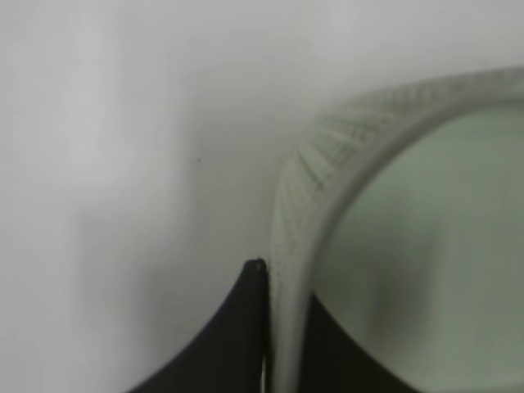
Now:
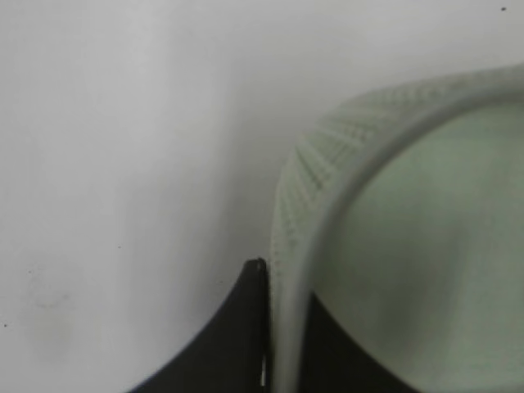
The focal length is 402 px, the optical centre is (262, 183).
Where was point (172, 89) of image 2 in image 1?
out of view
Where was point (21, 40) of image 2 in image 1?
out of view
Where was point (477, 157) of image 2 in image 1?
out of view
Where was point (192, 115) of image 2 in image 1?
out of view
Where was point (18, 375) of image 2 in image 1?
out of view
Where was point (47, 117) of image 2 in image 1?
out of view
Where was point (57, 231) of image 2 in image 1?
out of view
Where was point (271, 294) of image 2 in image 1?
on the gripper
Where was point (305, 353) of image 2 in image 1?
on the gripper
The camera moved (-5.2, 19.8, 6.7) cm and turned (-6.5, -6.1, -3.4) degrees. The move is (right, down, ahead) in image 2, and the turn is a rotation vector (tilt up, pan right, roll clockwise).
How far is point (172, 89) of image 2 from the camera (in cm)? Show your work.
Same point in image 1: out of view, so can't triangulate
Depth ≈ 19.4 cm
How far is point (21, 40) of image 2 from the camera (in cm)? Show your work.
Same point in image 1: out of view, so can't triangulate
Depth ≈ 18.1 cm
